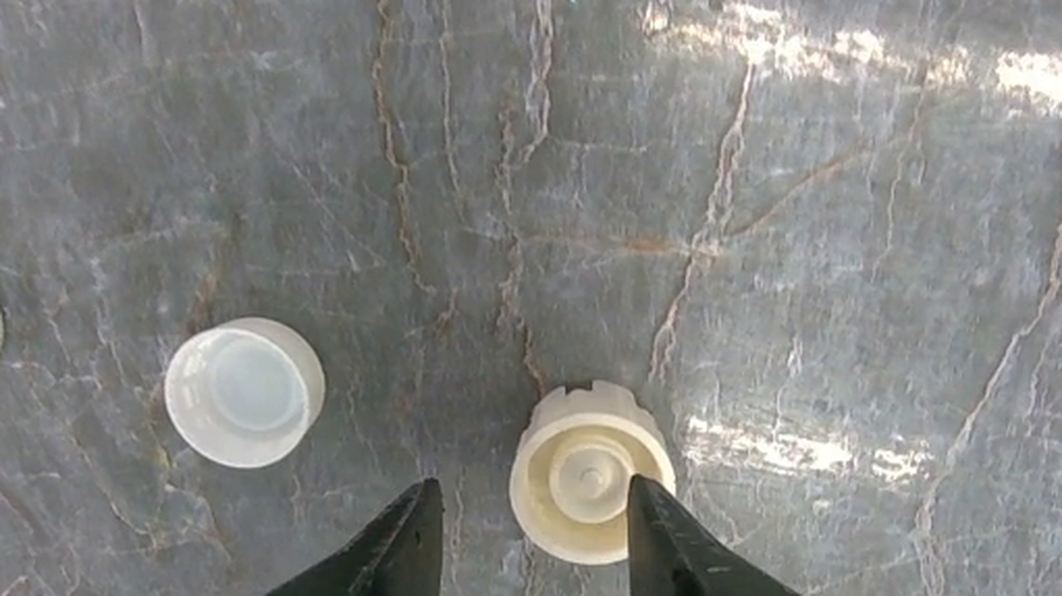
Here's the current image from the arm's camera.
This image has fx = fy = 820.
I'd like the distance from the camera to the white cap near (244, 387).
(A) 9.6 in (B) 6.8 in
(B)
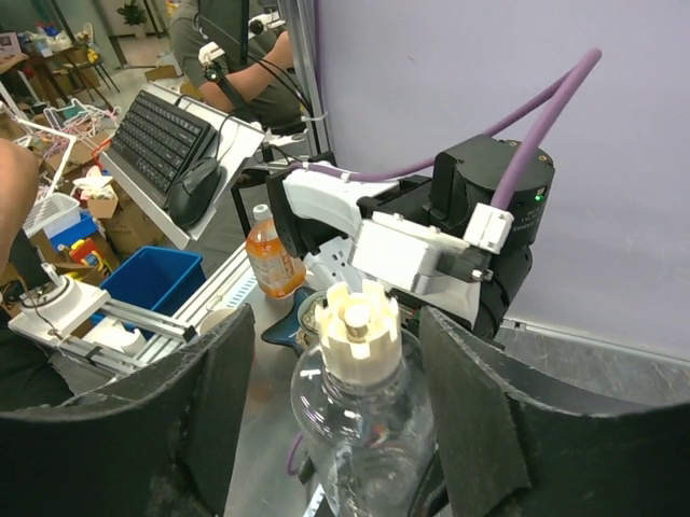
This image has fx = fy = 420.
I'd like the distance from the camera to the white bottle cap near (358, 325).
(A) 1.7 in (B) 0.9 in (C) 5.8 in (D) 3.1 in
(C)
